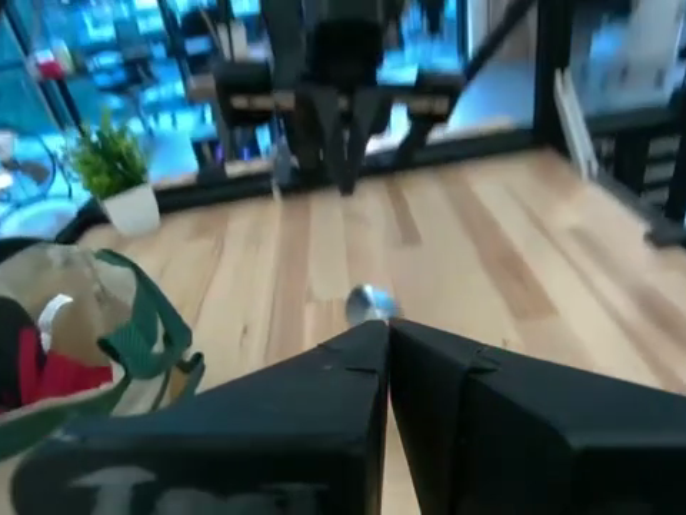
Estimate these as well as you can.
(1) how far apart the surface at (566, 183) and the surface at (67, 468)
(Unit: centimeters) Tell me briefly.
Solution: Straight line: 64.6 cm.
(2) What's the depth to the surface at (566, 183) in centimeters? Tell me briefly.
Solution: Somewhere near 59.3 cm.
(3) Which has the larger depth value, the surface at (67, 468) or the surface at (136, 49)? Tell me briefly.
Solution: The surface at (136, 49), by depth.
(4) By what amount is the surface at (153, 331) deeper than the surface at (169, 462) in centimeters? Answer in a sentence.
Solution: Depth difference is 20.6 cm.
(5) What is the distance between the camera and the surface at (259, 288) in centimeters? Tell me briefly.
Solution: About 50.4 cm from the camera.
